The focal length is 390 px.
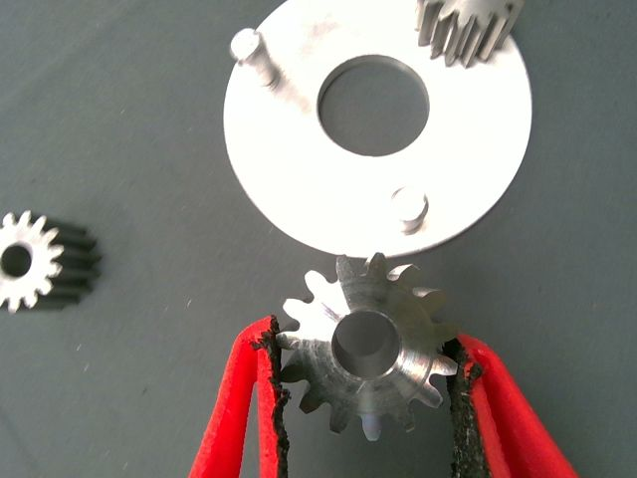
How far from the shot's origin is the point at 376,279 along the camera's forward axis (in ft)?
0.287

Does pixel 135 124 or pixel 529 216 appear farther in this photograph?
pixel 135 124

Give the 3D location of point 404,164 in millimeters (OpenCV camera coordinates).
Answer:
(34, -34, 167)

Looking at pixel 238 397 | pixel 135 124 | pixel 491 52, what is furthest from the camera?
pixel 135 124

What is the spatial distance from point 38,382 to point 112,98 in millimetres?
139

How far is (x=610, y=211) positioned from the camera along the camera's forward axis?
0.164m

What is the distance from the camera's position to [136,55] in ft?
0.636

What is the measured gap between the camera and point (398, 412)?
8.3 centimetres

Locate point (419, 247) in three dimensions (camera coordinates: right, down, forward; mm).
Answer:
(40, 2, 163)

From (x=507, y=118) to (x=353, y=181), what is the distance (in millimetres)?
72

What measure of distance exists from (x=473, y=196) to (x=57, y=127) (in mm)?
203

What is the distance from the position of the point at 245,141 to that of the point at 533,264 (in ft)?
0.448

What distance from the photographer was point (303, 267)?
0.560 ft

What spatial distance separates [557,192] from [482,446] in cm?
13.6

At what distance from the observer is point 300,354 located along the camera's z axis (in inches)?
3.36

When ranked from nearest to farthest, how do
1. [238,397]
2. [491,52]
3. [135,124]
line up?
[238,397], [491,52], [135,124]

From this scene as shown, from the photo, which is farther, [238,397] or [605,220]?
[605,220]

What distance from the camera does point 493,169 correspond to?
0.541 ft

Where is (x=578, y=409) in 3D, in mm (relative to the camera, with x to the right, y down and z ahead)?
(102, 67, 153)

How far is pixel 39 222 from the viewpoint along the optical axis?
0.158 metres

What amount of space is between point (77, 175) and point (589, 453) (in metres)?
0.256

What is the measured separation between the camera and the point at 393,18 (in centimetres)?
17.8

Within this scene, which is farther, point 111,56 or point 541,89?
point 111,56
